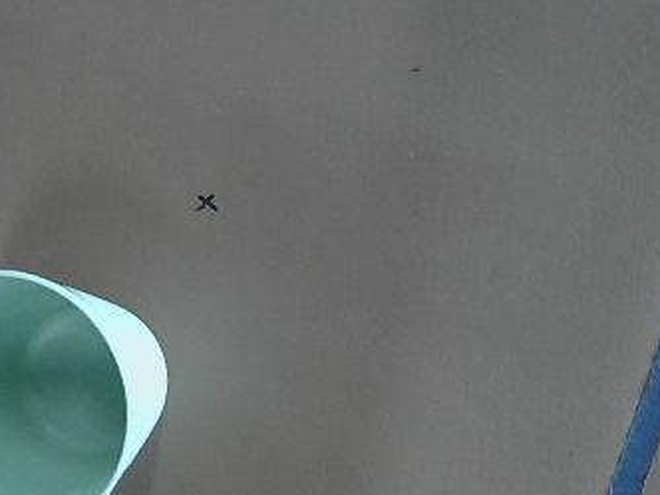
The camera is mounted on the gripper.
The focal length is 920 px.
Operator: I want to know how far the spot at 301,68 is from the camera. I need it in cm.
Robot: about 32.4 centimeters
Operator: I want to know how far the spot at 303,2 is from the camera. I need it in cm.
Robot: about 32.5 centimeters
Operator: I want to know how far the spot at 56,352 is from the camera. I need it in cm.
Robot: about 32.1 centimeters
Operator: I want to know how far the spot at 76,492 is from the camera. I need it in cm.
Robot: about 27.7 centimeters
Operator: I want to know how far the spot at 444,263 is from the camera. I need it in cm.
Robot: about 31.8 centimeters
